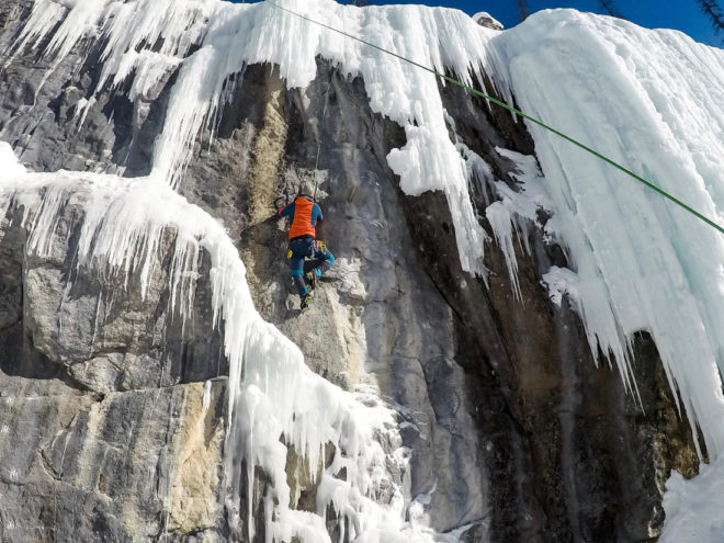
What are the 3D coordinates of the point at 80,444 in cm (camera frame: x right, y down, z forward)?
(-206, 127, 446)

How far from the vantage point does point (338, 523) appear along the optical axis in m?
4.85

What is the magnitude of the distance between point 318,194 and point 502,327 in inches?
93.7

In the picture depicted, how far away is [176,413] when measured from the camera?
4.61 meters

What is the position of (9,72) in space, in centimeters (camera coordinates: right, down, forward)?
(-429, -242, 733)

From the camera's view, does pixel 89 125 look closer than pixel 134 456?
No

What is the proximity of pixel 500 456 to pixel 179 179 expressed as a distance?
4233 millimetres

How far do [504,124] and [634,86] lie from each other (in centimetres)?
151

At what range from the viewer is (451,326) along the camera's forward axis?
6182mm

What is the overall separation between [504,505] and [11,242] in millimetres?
4854

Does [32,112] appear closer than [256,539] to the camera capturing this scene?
No

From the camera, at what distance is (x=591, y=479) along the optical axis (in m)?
5.93

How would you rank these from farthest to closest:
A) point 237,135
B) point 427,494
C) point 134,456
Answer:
1. point 237,135
2. point 427,494
3. point 134,456

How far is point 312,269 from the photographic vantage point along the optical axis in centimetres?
584

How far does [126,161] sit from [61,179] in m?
1.40

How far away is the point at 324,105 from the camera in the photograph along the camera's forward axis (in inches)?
283

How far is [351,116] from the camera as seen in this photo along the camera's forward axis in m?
7.13

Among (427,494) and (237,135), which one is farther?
(237,135)

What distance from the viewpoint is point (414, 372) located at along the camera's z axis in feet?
19.2

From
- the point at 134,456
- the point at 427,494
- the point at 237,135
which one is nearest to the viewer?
the point at 134,456

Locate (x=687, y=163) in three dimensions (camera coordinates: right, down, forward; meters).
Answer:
(3.18, -1.05, 6.11)

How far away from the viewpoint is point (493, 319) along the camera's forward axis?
619 cm

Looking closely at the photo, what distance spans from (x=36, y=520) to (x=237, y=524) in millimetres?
1399
